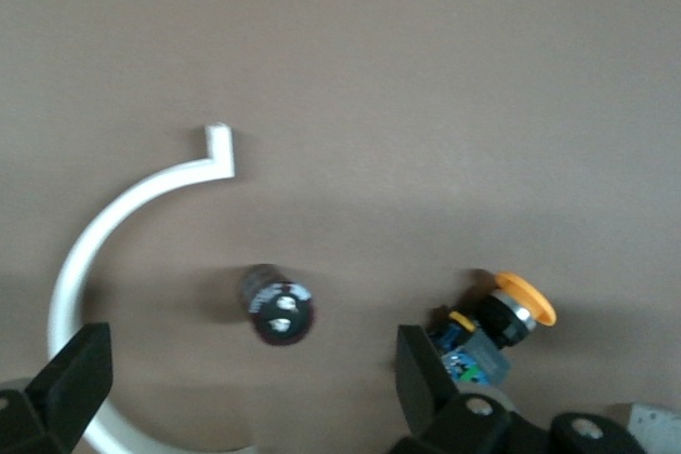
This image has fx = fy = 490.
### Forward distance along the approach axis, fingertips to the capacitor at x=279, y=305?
0.051 meters

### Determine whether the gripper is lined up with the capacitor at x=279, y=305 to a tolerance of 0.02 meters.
yes

